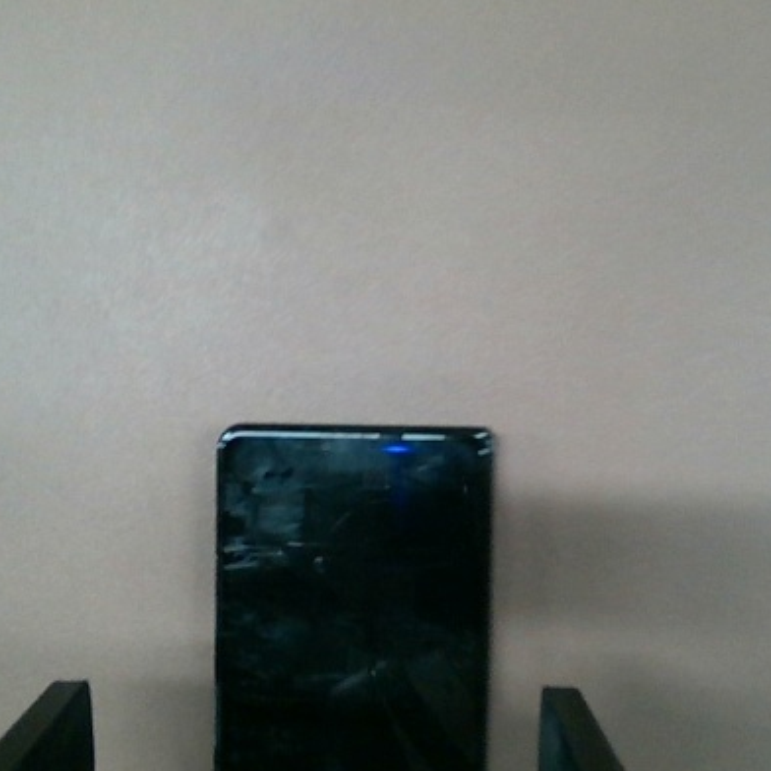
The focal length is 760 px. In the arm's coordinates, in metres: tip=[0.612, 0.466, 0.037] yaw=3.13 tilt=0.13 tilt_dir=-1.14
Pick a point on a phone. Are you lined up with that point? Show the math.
Phone: at (353, 567)
Where the gripper would land: (337, 657)
Gap right in the picture ≈ 0.005 m
Gap up in the picture ≈ 0.024 m
Picture right, in the arm's axes = (cos(yaw), sin(yaw)) = (cos(3.13), sin(3.13)) = (-1.000, 0.012)
Picture up, in the arm's axes = (-sin(yaw), cos(yaw)) = (-0.012, -1.000)
Move = gap right * picture right + gap up * picture up = 0.005 * (-1.000, 0.012) + 0.024 * (-0.012, -1.000) = (-0.005, -0.024) m
Target = tip + move = (0.612, 0.466) + (-0.005, -0.024) = (0.607, 0.442) m
Length of the move = sqrt((-0.005)^2 + (-0.024)^2) = 0.025 m
Lined up (within 0.02 m)? 0.025 >= 0.02, so no
